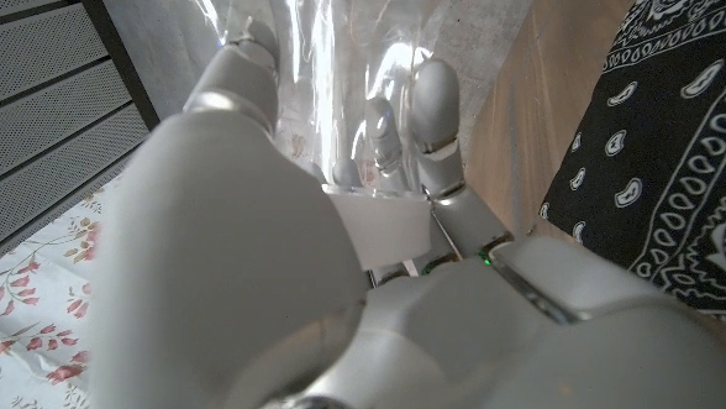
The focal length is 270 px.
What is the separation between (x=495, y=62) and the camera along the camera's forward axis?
0.794 metres

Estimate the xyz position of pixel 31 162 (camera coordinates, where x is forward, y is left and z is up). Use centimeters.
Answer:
(103.0, 129.2, 14.9)

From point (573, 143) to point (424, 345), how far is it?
309 mm

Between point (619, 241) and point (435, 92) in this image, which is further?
point (619, 241)

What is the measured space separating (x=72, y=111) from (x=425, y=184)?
1634 millimetres

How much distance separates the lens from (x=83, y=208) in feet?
2.021

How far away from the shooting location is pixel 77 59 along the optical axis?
1.086m

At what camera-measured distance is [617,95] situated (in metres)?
0.235

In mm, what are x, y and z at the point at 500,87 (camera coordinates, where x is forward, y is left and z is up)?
(713, -346, 272)

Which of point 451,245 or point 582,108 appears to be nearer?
point 451,245

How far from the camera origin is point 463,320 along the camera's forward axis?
0.183 feet

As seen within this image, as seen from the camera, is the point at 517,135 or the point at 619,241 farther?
the point at 517,135

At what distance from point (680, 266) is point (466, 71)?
806mm

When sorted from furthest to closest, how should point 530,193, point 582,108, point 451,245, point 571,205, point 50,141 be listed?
1. point 50,141
2. point 530,193
3. point 582,108
4. point 571,205
5. point 451,245

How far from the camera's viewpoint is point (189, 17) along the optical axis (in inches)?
40.14

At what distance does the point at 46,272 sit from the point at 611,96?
0.893 metres

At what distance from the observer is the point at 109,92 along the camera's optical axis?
1.234 metres

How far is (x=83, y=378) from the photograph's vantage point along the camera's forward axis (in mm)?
413

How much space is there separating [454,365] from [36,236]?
2.844 ft

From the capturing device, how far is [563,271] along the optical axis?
6.3cm

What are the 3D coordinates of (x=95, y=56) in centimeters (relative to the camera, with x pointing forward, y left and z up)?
(114.5, 114.2, 57.9)

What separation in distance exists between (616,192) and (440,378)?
0.722 ft

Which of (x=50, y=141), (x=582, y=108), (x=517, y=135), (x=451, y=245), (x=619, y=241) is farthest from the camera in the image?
(x=50, y=141)
